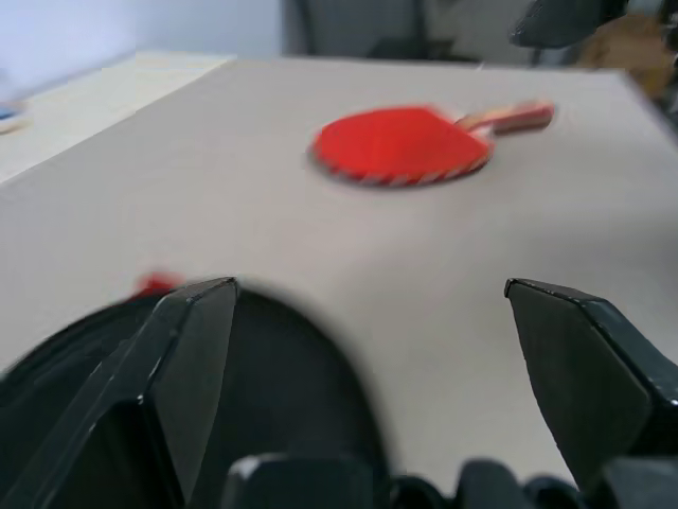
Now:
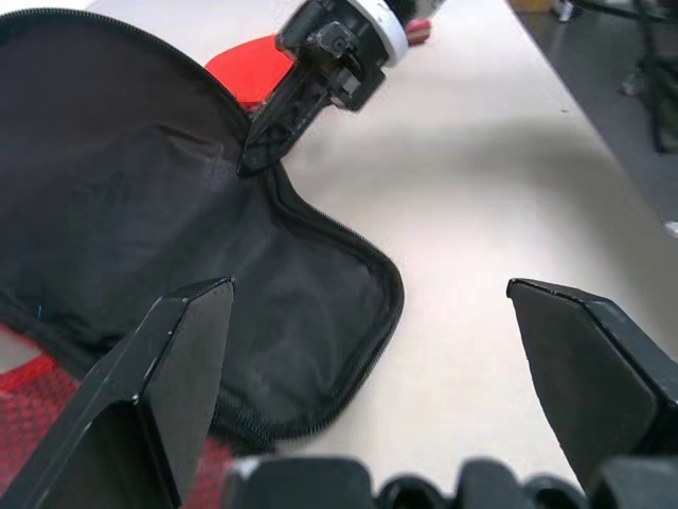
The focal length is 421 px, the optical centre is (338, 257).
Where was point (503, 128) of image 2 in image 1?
[645, 236]
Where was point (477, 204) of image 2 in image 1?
hidden
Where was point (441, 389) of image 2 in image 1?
out of view
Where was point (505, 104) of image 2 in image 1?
[646, 207]
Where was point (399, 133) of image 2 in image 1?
[521, 225]
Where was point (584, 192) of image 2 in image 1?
out of view
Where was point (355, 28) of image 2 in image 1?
moved
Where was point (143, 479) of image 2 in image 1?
on the gripper
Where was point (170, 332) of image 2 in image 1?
on the gripper
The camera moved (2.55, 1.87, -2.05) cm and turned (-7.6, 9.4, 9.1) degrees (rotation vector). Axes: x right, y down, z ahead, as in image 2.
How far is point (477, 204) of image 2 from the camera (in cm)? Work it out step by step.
Same point in image 1: hidden, so can't triangulate
Estimated depth ≈ 27.6 cm
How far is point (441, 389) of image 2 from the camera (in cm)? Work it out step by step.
Same point in image 1: out of view, so can't triangulate
Estimated depth ≈ 18.9 cm
